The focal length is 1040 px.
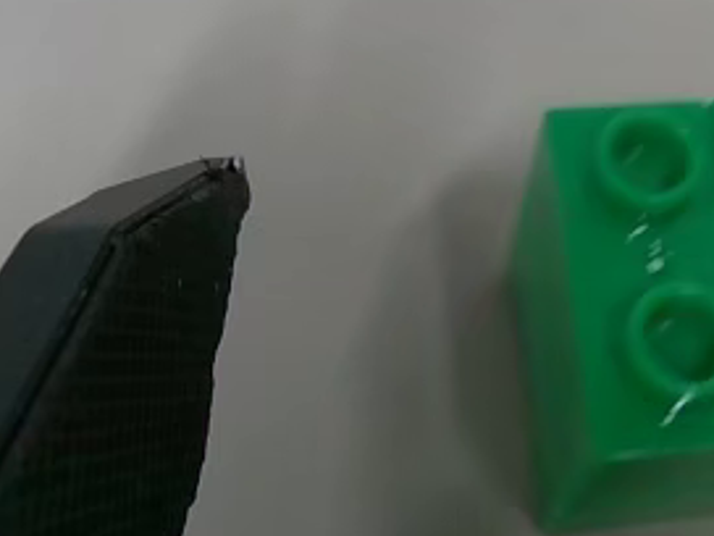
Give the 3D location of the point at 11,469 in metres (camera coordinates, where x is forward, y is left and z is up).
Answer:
(0.063, 0.019, -0.011)

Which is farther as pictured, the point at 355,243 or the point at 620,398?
the point at 355,243

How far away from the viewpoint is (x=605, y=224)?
9.4 centimetres

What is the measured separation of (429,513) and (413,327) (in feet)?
0.068

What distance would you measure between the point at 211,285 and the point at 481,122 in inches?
2.05

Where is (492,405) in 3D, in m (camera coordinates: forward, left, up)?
(0.116, -0.015, -0.015)

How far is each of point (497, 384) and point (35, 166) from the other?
63mm

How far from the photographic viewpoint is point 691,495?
0.100 metres

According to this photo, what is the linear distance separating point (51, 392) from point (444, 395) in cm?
5.8

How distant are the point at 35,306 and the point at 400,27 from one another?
82 mm

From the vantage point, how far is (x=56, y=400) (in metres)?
0.067

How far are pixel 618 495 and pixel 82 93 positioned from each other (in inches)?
3.33

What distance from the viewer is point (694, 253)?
0.092 metres

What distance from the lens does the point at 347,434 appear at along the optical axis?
0.116m

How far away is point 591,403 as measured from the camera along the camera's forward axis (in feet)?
0.289

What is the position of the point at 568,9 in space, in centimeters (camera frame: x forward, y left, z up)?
(14.2, -3.0, 3.7)

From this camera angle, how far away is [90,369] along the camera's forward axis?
0.072m

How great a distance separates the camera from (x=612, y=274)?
0.092 meters

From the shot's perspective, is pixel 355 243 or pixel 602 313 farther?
pixel 355 243

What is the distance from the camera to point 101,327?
73 mm

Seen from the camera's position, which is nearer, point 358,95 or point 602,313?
point 602,313
